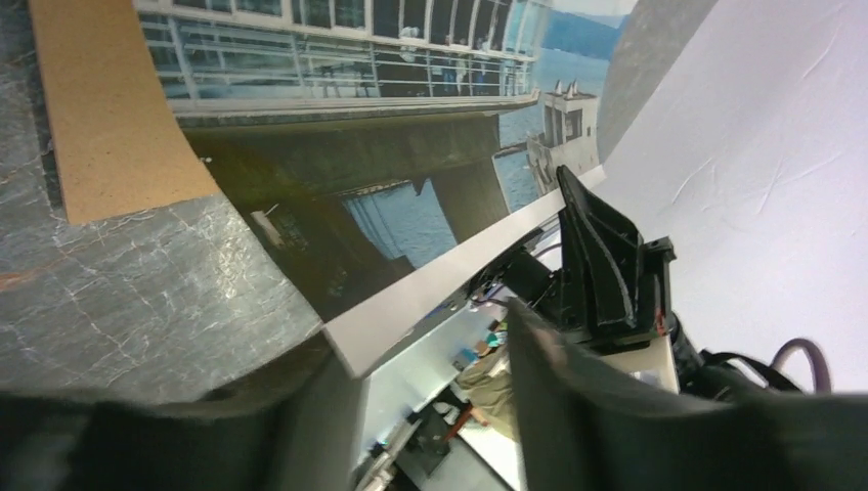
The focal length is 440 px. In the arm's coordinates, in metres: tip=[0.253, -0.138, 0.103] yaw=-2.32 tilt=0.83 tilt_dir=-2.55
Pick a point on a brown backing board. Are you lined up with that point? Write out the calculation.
Brown backing board: at (131, 168)
Spot straight below the gripper: (263, 153)
Error right in the picture: about -0.041 m
Error up in the picture: about 0.030 m (as if seen from straight overhead; perspective puts the point's pixel below the landing spot)
Picture right, in the arm's axes = (cos(yaw), sin(yaw)) = (cos(-2.32), sin(-2.32)) = (-0.681, -0.732)
Picture up, in the arm's axes = (-sin(yaw), cos(yaw)) = (0.732, -0.681)
Move = error right * picture right + error up * picture up = -0.041 * (-0.681, -0.732) + 0.030 * (0.732, -0.681) = (0.050, 0.010) m
New position = tip + move = (0.253, -0.138) + (0.050, 0.010) = (0.303, -0.128) m
Length of the move = sqrt(0.050^2 + 0.010^2) = 0.051 m
Lined up (within 0.02 m)? 0.051 >= 0.02, so no
